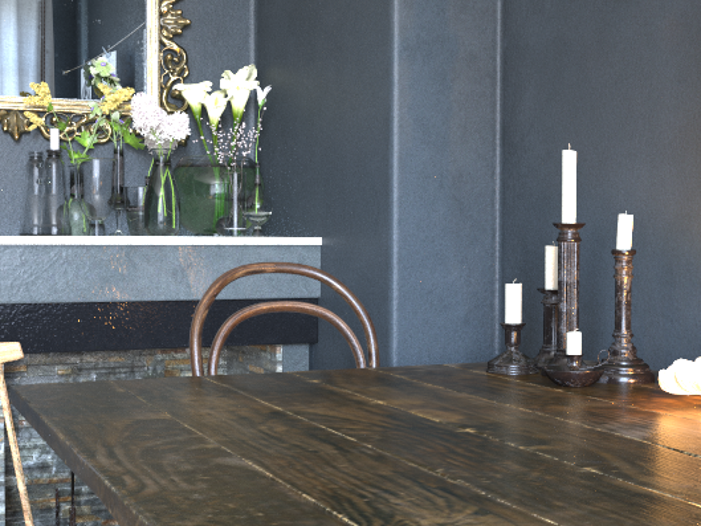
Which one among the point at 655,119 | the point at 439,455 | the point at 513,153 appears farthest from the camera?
the point at 513,153

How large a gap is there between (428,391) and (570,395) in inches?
9.0

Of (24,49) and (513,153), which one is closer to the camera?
(513,153)

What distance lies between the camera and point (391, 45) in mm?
2874

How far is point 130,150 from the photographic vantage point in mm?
3737

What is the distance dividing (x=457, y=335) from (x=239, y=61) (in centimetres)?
139

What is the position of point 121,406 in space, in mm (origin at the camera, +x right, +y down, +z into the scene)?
(-334, 209, 1742)

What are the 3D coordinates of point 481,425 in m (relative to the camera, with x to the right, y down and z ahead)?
(0.17, 0.22, 1.54)

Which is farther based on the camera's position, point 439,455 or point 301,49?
point 301,49

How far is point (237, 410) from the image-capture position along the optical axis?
66.8 inches

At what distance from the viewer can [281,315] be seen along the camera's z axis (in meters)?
3.32

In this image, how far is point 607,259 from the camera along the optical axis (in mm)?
2540

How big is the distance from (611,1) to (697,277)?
2.17 feet

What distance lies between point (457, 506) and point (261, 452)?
1.14 feet

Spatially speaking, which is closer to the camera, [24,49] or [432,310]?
[432,310]

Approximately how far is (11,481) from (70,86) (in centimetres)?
120

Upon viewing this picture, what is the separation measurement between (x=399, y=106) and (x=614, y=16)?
23.4 inches

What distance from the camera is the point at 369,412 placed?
1665 mm

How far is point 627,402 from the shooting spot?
5.76 feet

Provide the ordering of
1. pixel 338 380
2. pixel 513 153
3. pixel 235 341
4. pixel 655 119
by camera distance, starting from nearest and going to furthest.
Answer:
pixel 338 380
pixel 655 119
pixel 513 153
pixel 235 341

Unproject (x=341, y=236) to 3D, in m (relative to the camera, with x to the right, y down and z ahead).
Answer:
(-0.02, -0.07, 3.19)

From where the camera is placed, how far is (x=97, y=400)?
1.80m

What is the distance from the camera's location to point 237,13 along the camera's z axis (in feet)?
12.7
